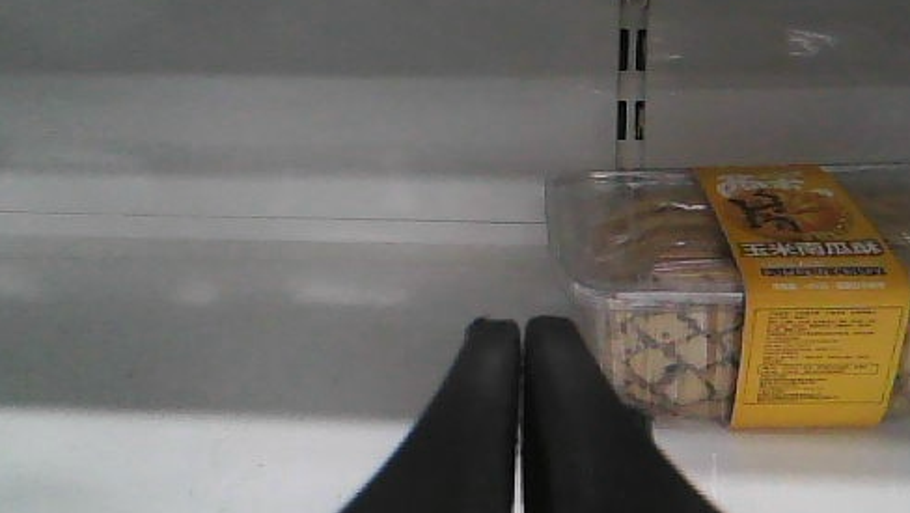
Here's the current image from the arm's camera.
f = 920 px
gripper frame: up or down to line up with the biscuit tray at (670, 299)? down
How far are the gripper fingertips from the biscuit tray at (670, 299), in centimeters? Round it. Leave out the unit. 31
